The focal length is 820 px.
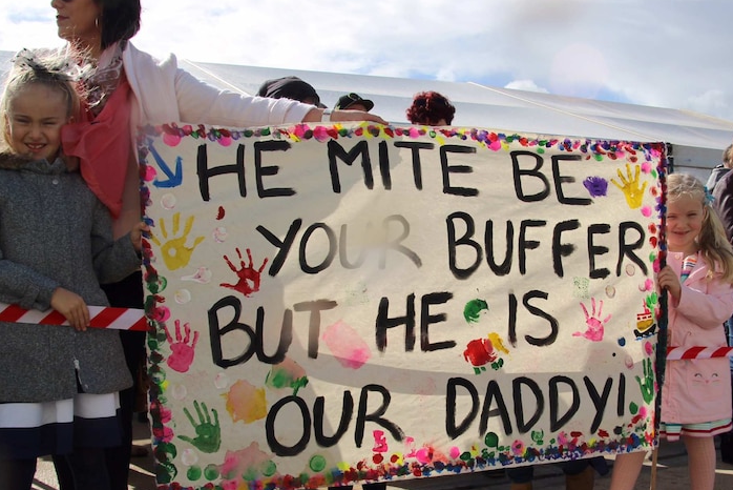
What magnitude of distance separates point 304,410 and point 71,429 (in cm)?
74

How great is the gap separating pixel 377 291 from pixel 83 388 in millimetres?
1017

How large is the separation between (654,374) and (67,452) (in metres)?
2.21

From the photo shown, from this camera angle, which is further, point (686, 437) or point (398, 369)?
point (686, 437)

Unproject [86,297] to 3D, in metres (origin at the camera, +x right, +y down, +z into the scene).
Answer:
(-0.91, 0.17, 2.67)

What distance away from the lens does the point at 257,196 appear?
277 cm

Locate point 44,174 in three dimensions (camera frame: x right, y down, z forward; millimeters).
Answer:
(-1027, -226, 2638)

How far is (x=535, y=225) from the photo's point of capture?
3.13 m

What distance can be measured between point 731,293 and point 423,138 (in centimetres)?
161

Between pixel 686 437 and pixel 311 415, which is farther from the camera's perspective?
pixel 686 437

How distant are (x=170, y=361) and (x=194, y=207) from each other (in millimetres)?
500

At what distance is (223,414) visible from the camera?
2.69 m

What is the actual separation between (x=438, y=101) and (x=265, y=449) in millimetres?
2795

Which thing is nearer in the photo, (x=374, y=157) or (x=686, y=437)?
(x=374, y=157)

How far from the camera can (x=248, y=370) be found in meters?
2.72

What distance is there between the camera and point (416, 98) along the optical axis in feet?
16.2

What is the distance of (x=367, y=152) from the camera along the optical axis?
2.90 metres

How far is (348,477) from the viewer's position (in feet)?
9.25

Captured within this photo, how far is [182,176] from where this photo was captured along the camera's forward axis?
267 cm

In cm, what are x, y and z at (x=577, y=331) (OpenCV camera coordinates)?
(81, 33, 317)

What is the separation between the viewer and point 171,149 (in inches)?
105
